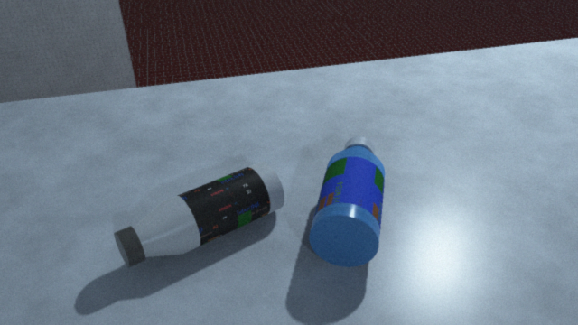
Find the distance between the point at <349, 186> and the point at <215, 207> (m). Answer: 0.110 metres
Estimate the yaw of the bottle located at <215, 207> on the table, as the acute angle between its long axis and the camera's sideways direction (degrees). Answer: 36 degrees
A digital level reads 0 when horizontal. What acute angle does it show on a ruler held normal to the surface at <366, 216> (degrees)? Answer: 55 degrees
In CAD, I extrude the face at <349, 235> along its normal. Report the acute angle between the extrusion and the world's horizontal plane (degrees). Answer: 0 degrees
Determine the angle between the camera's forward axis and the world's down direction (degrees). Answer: 55 degrees
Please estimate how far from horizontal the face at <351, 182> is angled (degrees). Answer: 1 degree
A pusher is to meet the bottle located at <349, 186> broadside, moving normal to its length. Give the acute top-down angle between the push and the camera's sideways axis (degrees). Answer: 13 degrees
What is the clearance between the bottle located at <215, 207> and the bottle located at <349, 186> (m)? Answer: 0.031 metres
